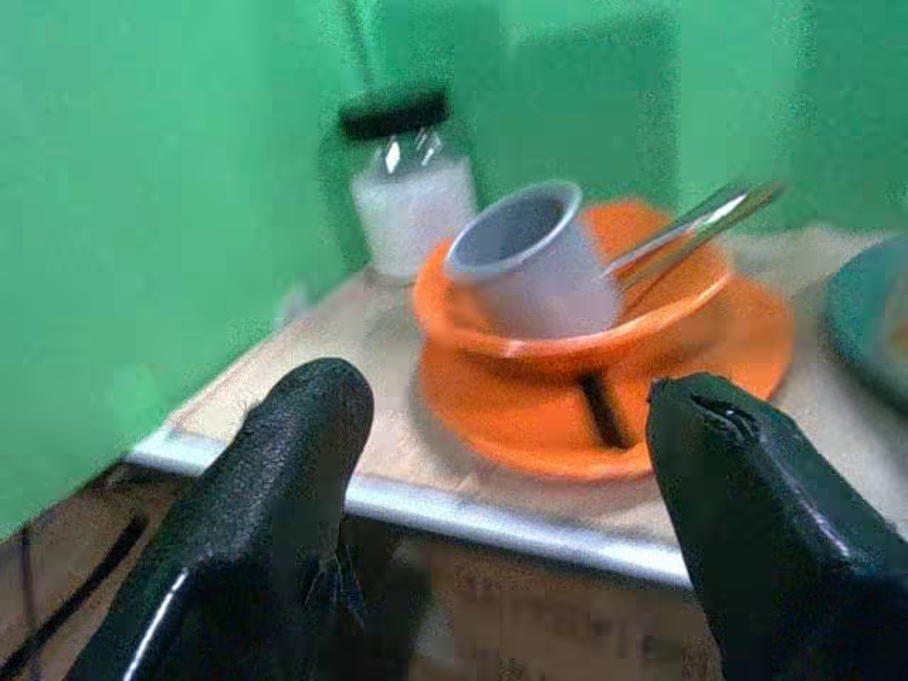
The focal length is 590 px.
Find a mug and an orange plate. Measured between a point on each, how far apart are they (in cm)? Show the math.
Mug: pixel (528, 263), depth ≈ 30.1 cm
Orange plate: pixel (525, 422), depth ≈ 32.0 cm
Offset across the image ≈ 8.4 cm
Depth offset = 32.0 − 30.1 = 1.9 cm
Distance = √(offset across the image² + depth offset²) = √(8.4² + 1.9²) = 8.6 cm
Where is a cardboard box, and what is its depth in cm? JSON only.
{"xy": [528, 623], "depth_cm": 56.8}
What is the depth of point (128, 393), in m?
0.38
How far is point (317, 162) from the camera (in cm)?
49.2
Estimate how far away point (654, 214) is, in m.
0.39
